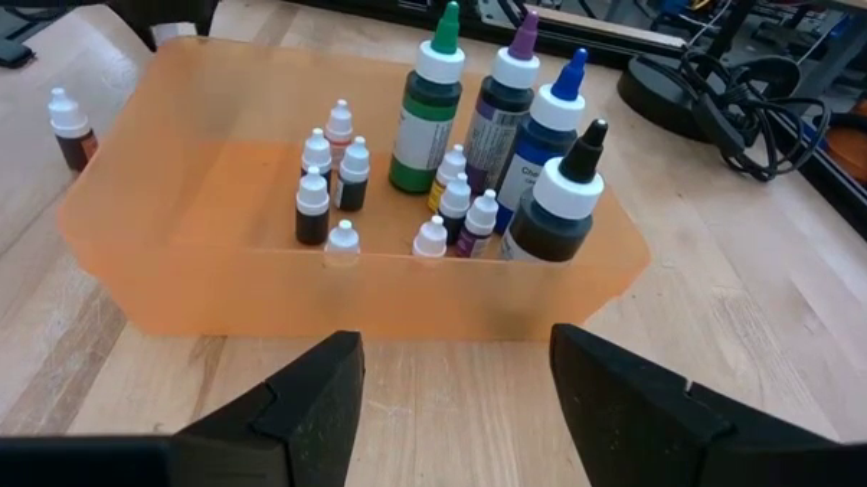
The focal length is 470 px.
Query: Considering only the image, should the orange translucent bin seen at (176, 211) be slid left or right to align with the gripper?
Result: right
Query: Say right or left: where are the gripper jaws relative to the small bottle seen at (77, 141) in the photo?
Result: right
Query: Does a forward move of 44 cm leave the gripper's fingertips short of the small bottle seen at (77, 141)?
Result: no
